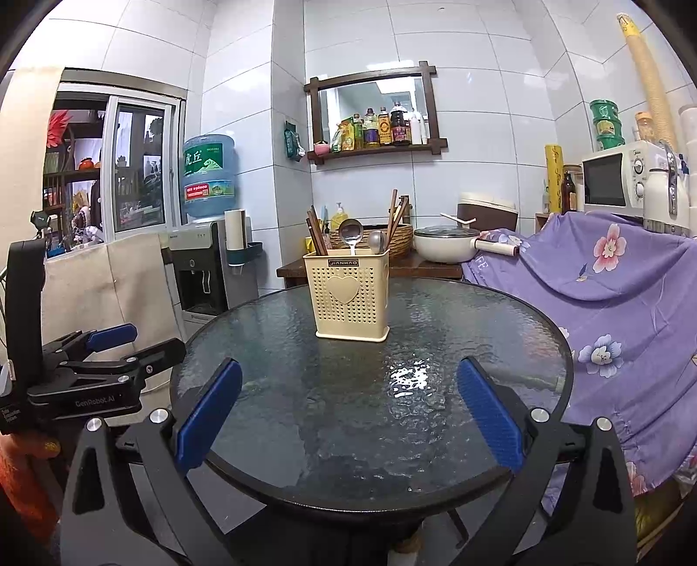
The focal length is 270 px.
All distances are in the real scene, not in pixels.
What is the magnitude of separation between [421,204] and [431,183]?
129 mm

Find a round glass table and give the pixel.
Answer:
(479, 331)

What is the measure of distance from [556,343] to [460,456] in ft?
1.018

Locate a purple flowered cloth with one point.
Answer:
[610, 288]

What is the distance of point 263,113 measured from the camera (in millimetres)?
1073

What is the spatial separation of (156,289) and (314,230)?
999 mm

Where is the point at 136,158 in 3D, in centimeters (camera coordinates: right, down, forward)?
(-105.1, -60.7, 91.0)

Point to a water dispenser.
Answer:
(198, 266)

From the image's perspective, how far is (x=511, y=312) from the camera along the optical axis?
1.708 feet

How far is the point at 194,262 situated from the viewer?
1058 millimetres

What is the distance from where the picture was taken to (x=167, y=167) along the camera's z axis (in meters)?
1.065

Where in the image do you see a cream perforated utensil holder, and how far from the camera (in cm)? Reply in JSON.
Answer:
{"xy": [350, 296], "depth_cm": 45.7}

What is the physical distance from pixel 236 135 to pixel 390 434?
1418mm

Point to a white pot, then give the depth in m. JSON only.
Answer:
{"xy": [444, 244], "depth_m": 0.964}

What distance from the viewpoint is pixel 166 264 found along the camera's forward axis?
1.092 meters

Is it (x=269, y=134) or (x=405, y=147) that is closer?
(x=269, y=134)

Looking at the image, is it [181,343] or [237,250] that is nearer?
[181,343]

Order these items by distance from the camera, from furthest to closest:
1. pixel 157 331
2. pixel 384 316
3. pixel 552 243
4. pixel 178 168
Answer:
1. pixel 178 168
2. pixel 157 331
3. pixel 552 243
4. pixel 384 316

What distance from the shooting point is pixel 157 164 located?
1.031m

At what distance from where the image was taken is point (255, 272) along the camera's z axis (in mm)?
1308

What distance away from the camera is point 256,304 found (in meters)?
0.726

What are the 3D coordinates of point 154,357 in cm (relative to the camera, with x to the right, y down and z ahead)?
(-12.5, 4.9, 13.5)
